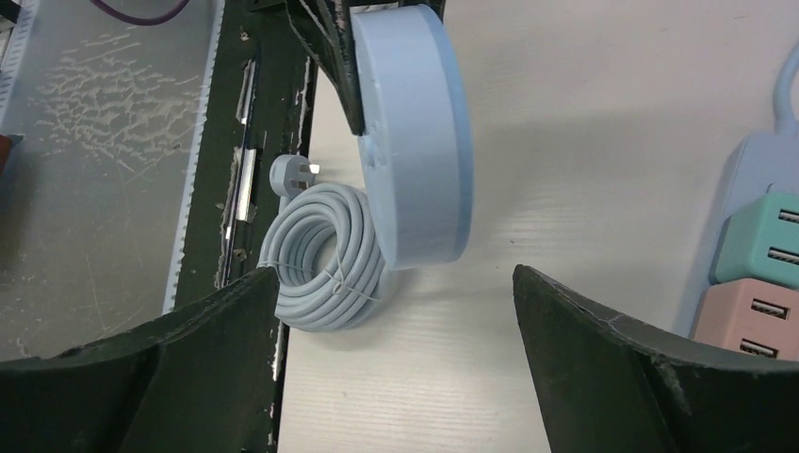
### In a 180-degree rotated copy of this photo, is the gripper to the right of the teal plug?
Yes.

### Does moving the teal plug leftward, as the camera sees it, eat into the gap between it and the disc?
Yes.

